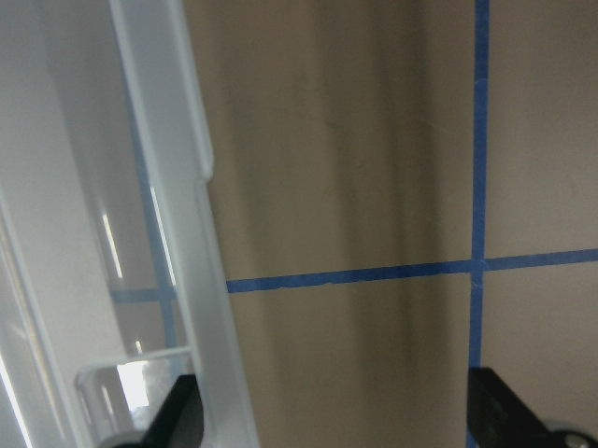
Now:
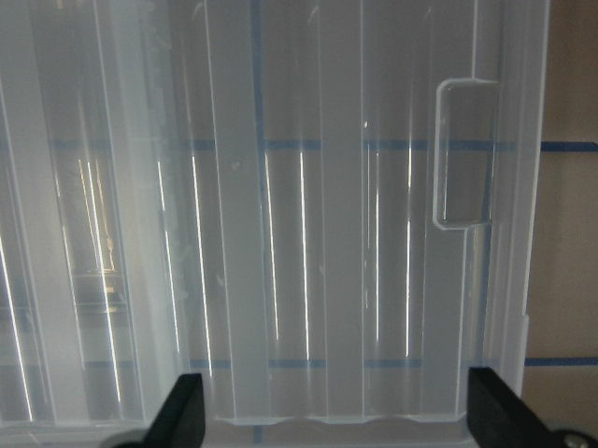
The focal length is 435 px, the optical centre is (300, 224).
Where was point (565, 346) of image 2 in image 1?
out of view
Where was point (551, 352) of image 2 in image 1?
out of view
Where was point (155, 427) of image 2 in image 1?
on the gripper
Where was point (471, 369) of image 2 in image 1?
on the gripper
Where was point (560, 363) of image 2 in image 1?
out of view
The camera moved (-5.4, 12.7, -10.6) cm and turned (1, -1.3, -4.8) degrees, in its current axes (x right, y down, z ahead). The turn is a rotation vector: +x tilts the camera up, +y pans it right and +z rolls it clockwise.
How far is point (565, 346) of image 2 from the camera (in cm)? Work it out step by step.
In image 1: out of view, so can't triangulate
Depth by eye ≈ 48.5 cm
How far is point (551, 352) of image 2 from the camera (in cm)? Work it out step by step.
In image 1: out of view, so can't triangulate
Depth by eye ≈ 48.7 cm
